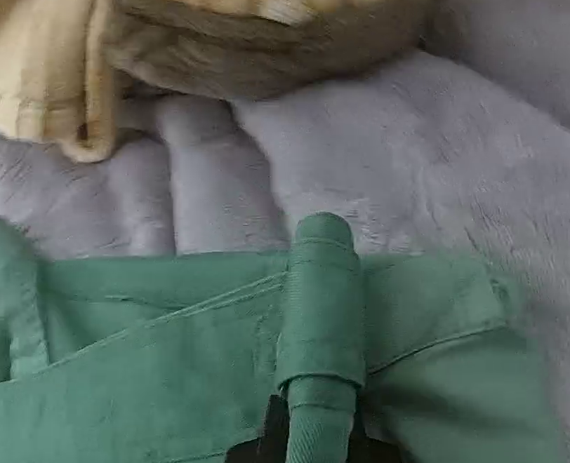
Estimate how far the surface at (55, 341) lies from the surface at (345, 321) in the physical scene.
(a) 70 mm
(b) 140 mm
(c) 281 mm
(d) 35 mm
-> b
So which is further, the surface at (1, 203) or the surface at (168, 360)?
(a) the surface at (1, 203)
(b) the surface at (168, 360)
-> a
Which is further into the scene, the surface at (260, 362) or the surface at (55, 341)?
(a) the surface at (260, 362)
(b) the surface at (55, 341)
-> b
What's the depth to the surface at (370, 410)?
(a) 103 mm
(b) 163 mm
(c) 41 mm
(d) 65 mm
-> a
Give me the depth of the surface at (463, 266).
(a) 116 mm
(b) 236 mm
-> a
In this picture, how far from the camera is the surface at (345, 321)?
(a) 207 mm
(b) 102 mm
(c) 25 mm
(d) 51 mm
-> b
